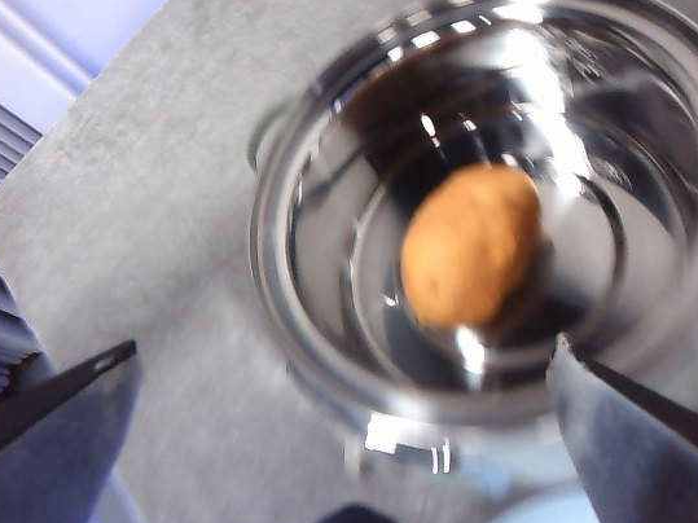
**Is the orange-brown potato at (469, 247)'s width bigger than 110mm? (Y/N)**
N

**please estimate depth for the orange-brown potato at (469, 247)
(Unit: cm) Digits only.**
29.0

